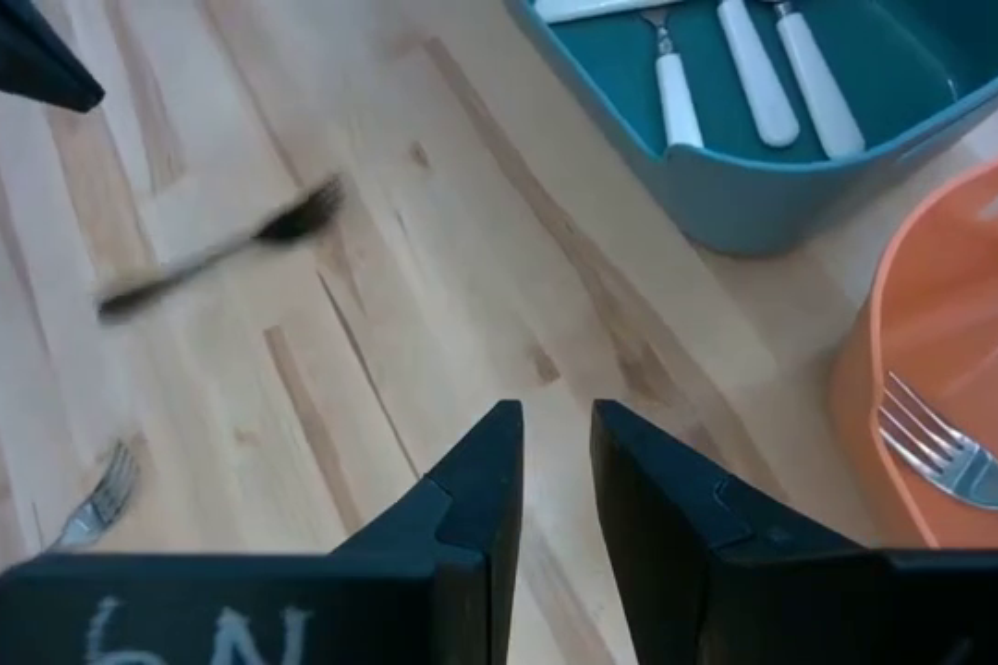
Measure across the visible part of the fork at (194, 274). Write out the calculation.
Actual size ≈ 16.3 cm
Endpoints: (109, 320), (342, 195)
Size in pixels = √((342 − 109)² + (320 − 195)²) = 264 px
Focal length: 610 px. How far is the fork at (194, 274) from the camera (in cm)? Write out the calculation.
Depth = focal length × actual size ÷ size in pixels = 610 × 16.3 ÷ 264 = 37.7 cm
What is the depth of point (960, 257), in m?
0.23
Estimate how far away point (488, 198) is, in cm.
33.0
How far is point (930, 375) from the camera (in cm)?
25.6
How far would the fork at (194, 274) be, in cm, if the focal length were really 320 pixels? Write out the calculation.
Depth = focal length × actual size ÷ size in pixels = 320 × 16.3 ÷ 264 = 19.8 cm
